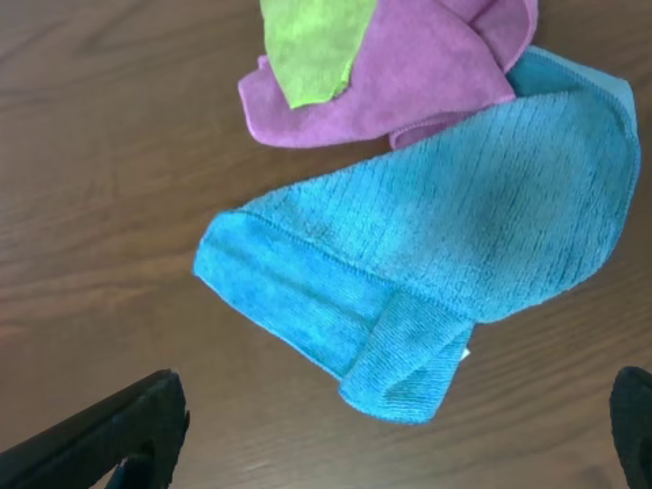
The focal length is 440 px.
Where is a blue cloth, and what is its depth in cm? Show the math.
Location: (409, 246)
Opposite edges: (293, 345), (598, 72)
Apparent size = sqrt((598 - 293)**2 + (345 - 72)**2) = 409 px
Actual size ~ 26.1 cm
Depth = focal length * actual size / apparent size = 440 * 26.1 / 409 = 28.1 cm
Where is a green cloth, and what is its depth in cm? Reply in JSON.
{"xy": [315, 27], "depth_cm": 31.9}
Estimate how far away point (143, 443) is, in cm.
8.4
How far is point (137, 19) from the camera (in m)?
0.39
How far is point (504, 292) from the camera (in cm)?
25.5
